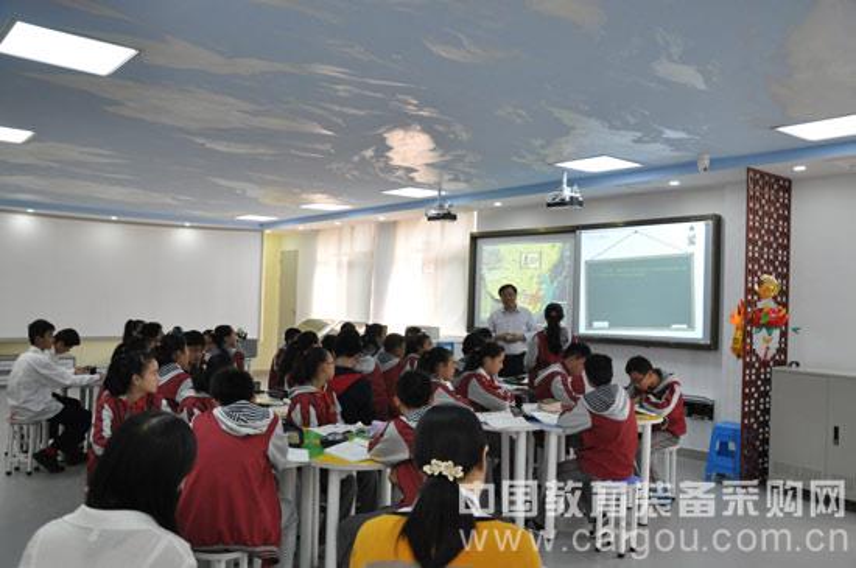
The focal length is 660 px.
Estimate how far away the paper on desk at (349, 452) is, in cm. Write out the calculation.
Edge pixels: (325, 454), (367, 444)
True size ≈ 22.0 cm
Size in the image = √((367 - 325)² + (454 - 444)²) = 43 px
Depth = focal length · true size / size in the image = 660 · 22.0 / 43 = 337.7 cm
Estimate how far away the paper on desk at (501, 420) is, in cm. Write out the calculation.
Edge pixels: (480, 421), (527, 421)
True size ≈ 30.9 cm
Size in the image = 527 - 480 = 47 px
Depth = focal length · true size / size in the image = 660 · 30.9 / 47 = 433.9 cm
